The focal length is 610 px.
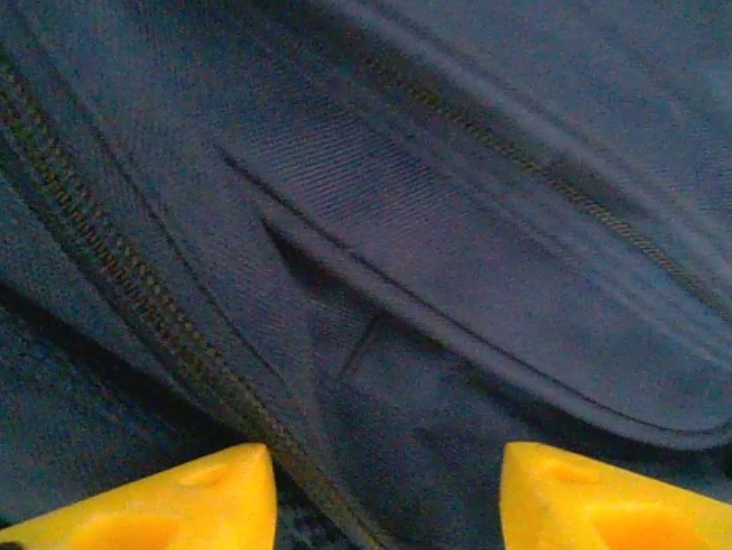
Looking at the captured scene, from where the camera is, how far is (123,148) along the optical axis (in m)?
0.079

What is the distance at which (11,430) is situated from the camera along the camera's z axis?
8.7cm

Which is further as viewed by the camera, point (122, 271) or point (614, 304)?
point (614, 304)

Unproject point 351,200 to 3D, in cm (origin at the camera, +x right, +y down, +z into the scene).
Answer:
(-0.2, -1.2, 10.1)

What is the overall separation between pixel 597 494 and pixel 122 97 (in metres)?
0.078

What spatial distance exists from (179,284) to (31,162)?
2.4 centimetres

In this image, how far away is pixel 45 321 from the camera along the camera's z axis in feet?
0.291

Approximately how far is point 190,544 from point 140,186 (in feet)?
0.144

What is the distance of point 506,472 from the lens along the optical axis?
0.295ft

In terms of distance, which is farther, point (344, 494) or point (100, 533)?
point (344, 494)

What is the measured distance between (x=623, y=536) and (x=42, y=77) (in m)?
0.090

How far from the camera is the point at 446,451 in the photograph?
118mm

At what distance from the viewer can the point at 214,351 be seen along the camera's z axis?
87 mm

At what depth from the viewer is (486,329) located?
0.117 metres

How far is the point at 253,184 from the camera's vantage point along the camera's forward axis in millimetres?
95

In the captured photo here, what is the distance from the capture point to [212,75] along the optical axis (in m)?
0.090

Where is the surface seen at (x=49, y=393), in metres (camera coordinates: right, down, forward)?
(-0.044, 0.017, 0.087)

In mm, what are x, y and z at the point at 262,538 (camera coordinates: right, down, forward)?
(-14, 37, 87)

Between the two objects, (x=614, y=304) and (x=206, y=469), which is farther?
(x=614, y=304)

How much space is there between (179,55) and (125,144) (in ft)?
0.057
